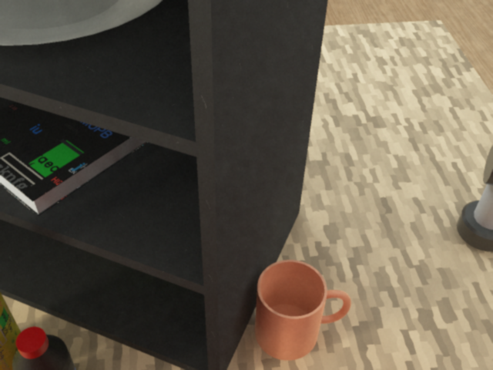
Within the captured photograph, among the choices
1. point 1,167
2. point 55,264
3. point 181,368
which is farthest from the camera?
point 55,264

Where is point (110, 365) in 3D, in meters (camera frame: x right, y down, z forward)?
(-0.171, 0.227, 0.717)

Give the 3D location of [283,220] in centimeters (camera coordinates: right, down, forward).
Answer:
(5.0, 4.8, 78.4)

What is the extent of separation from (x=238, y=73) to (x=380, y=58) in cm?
86.0

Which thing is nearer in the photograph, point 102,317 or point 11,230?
point 102,317

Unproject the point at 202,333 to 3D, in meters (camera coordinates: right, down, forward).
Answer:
(-0.057, 0.191, 0.735)

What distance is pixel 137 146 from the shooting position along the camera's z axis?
69.6cm

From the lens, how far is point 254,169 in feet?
1.81

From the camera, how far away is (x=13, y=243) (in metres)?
0.83

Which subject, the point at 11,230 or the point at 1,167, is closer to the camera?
the point at 1,167

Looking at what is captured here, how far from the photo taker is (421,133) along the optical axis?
3.419 ft

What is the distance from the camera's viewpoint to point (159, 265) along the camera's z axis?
57.7cm

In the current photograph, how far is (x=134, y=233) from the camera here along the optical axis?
0.60 metres

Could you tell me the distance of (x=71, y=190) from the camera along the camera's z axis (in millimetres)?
641

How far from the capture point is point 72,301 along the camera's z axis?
0.76 meters

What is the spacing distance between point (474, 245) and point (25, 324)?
2.126 ft

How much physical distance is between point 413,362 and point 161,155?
0.41 metres

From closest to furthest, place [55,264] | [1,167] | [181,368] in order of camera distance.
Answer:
[1,167] → [181,368] → [55,264]

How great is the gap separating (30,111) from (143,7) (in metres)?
0.26

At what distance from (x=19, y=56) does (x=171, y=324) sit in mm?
396

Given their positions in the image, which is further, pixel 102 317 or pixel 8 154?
pixel 102 317

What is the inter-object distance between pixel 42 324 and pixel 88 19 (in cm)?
42.4

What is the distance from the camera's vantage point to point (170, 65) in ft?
1.61
